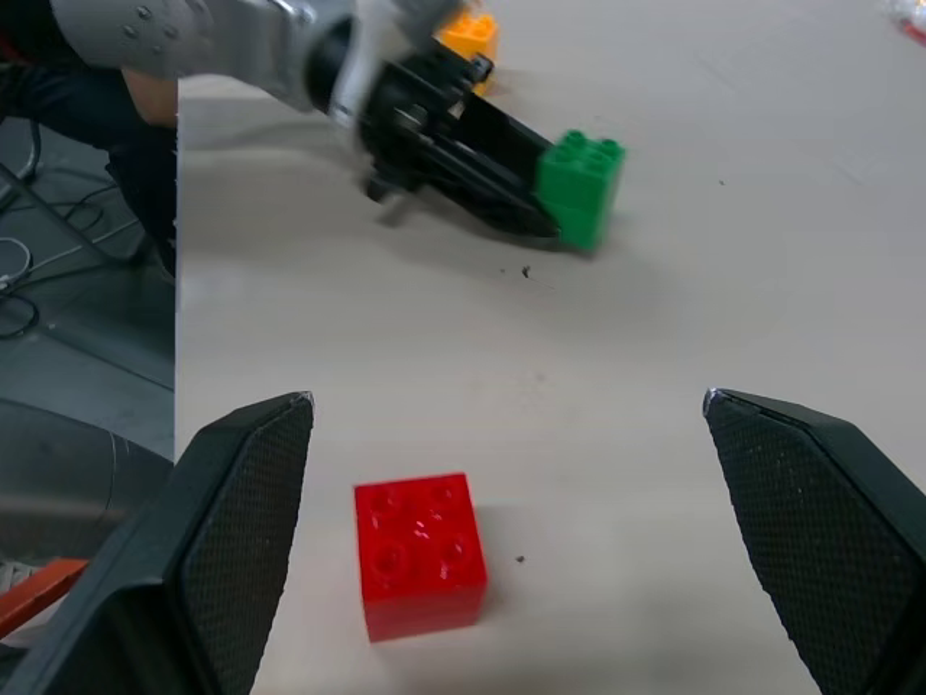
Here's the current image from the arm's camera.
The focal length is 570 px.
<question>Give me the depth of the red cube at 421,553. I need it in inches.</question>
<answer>5.5 inches</answer>
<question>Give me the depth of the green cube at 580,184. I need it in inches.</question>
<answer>10.1 inches</answer>
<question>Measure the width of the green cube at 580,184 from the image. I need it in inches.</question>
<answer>1.4 inches</answer>
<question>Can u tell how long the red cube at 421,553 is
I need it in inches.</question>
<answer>1.7 inches</answer>
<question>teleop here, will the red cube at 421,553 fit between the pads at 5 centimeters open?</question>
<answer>yes</answer>
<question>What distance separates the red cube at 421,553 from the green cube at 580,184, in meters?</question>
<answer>0.181 meters</answer>
